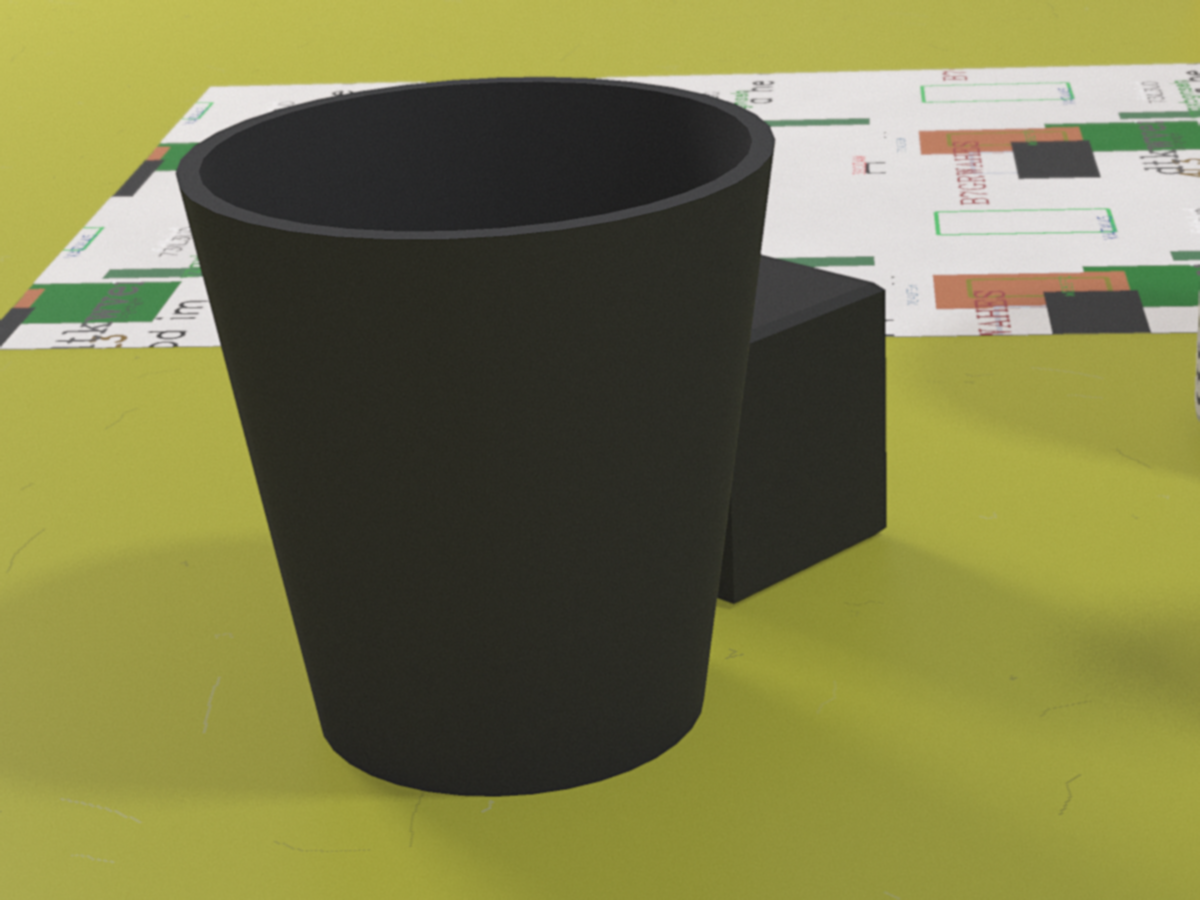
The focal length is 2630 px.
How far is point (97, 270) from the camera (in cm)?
56.5
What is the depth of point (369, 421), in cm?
31.9
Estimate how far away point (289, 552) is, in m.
0.343
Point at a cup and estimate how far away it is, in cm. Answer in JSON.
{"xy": [491, 407], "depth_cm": 31.5}
